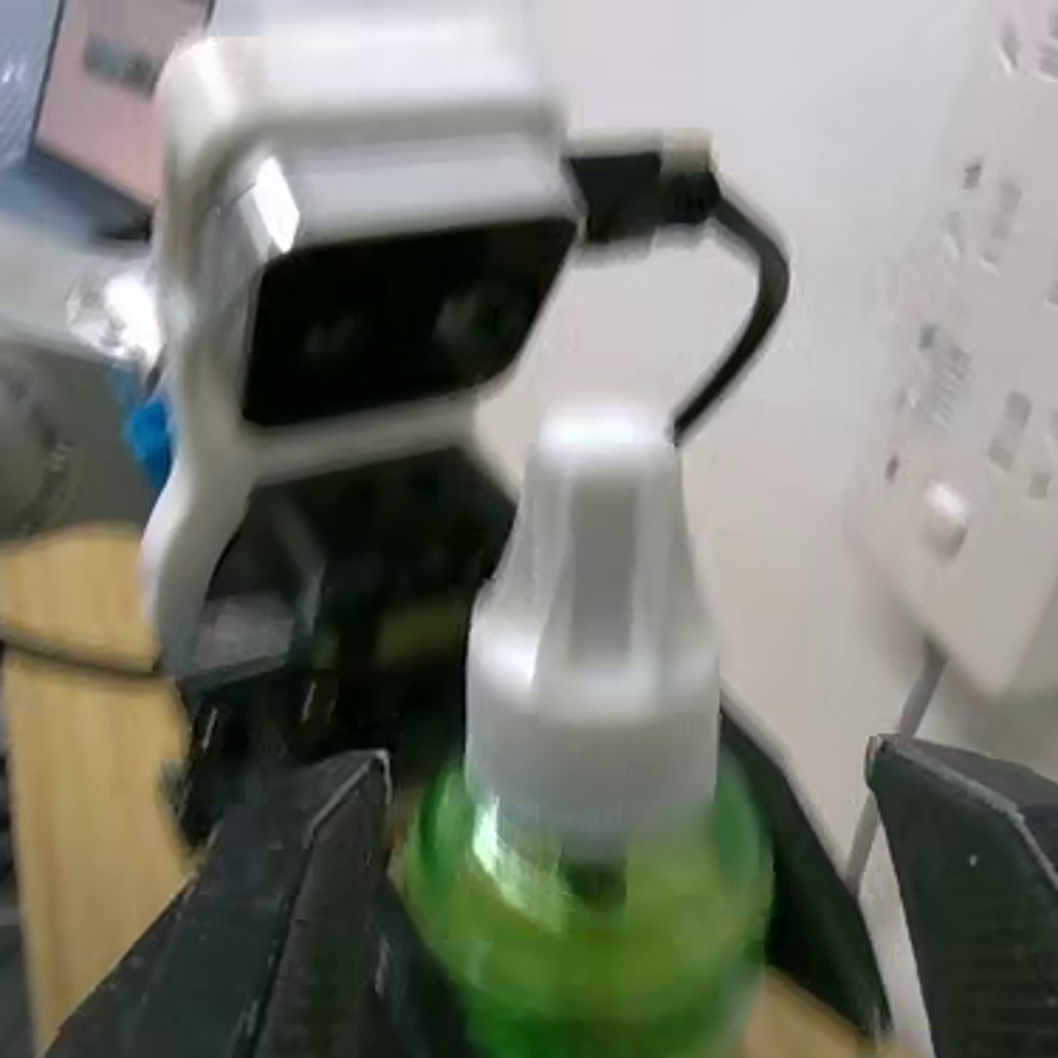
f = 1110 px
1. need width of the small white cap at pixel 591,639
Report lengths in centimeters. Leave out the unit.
2.2
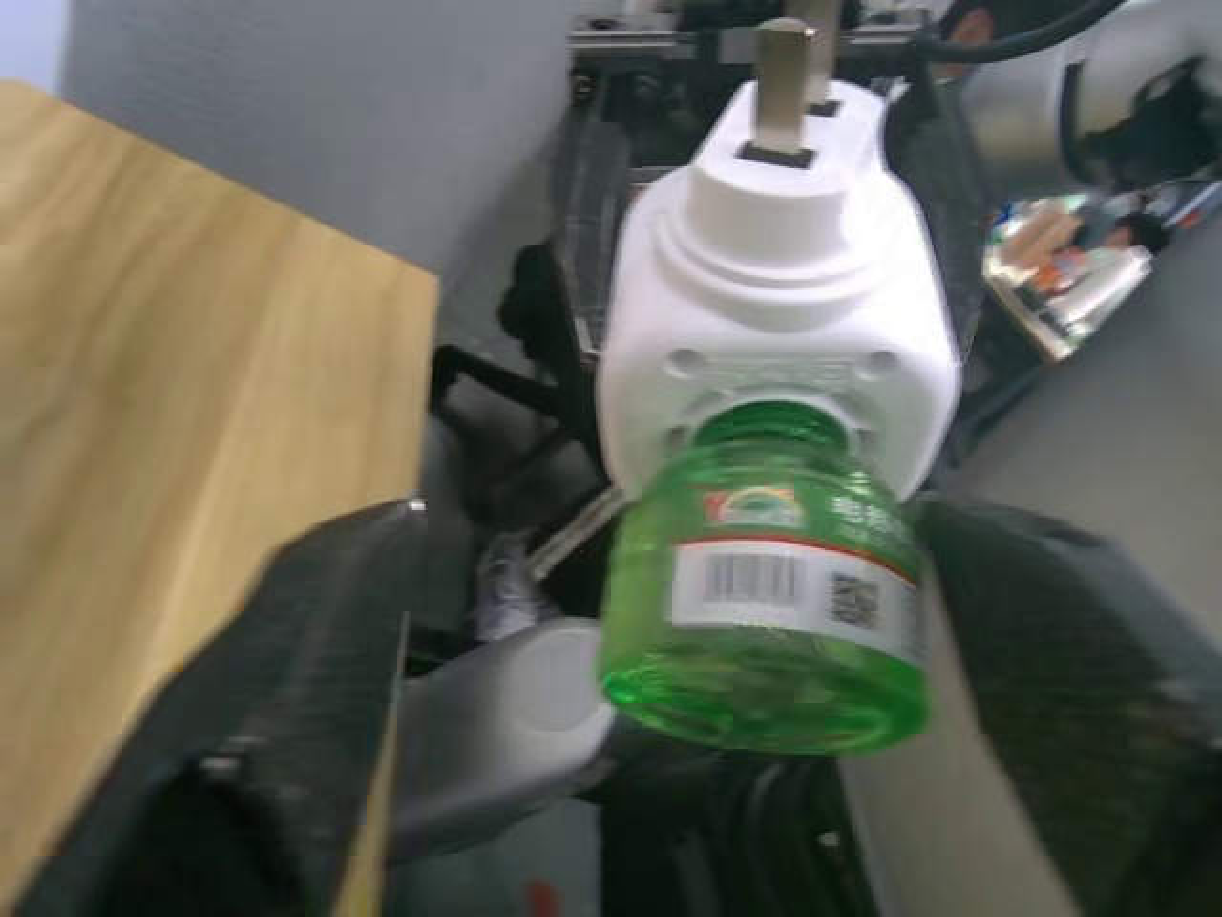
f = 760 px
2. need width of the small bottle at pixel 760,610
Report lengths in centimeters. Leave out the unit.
3.8
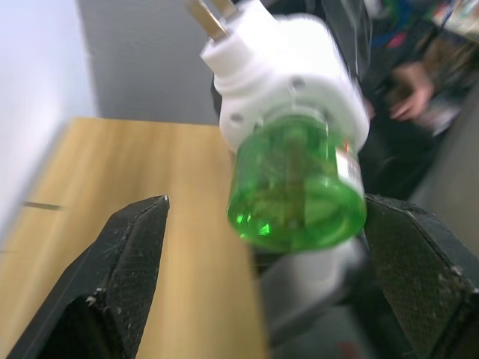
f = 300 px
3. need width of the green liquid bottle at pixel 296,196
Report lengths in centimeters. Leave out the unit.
4.1
